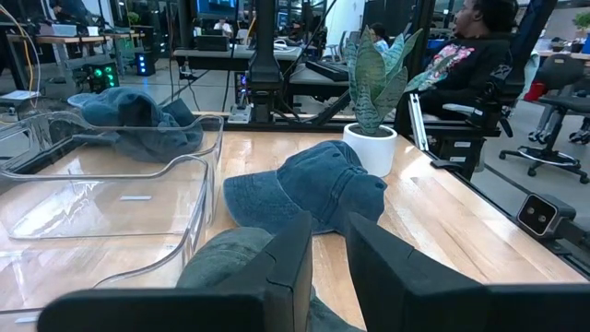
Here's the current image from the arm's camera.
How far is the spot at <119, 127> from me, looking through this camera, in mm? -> 519 mm.
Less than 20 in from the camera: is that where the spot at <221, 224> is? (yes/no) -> Yes.
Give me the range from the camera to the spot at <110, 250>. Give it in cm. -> 32.9 cm.
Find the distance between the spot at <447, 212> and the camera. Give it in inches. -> 17.8 in.
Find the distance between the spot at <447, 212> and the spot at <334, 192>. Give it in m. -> 0.215 m.
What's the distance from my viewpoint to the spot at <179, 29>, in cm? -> 103.4 cm.
